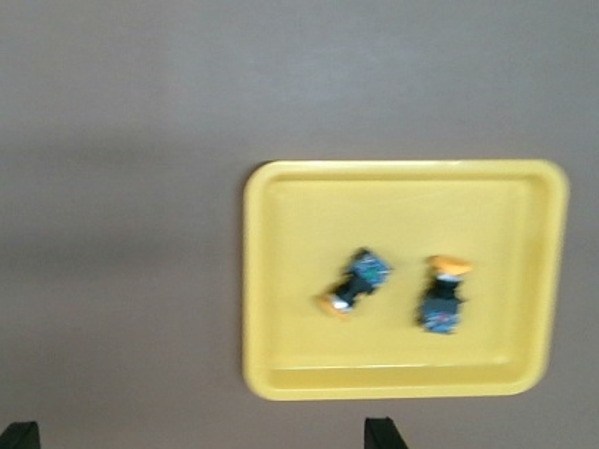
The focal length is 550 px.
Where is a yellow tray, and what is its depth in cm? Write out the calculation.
Pixel: (494, 213)
Opposite edges: (245, 279), (557, 279)
Size in pixels = 557 - 245 = 312 px
Real size ≈ 33.9 cm
Distance from the camera = focal length × real size / size in pixels = 550 × 33.9 / 312 = 59.8 cm
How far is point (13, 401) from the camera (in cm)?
62.5
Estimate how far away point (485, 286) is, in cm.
62.0
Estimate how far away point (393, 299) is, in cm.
61.9
